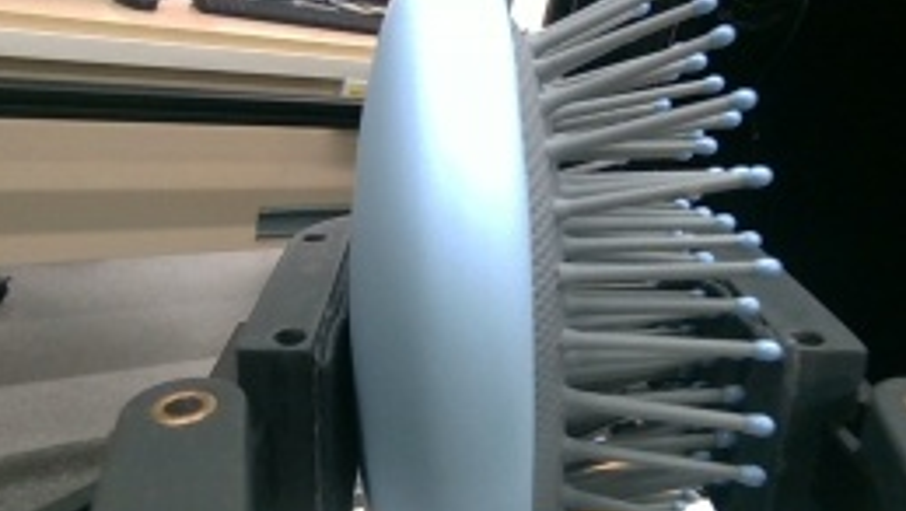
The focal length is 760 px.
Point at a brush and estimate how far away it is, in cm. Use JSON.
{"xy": [547, 313], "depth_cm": 7.4}
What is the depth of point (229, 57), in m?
1.23
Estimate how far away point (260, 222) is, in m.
1.46
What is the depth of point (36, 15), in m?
1.11
